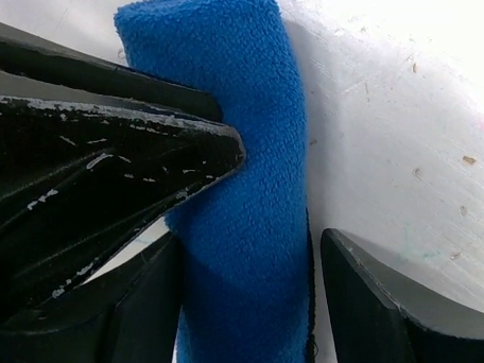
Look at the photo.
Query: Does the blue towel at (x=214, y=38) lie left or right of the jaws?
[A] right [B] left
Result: B
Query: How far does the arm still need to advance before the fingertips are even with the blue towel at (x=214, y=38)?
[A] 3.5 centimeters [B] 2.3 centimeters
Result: B
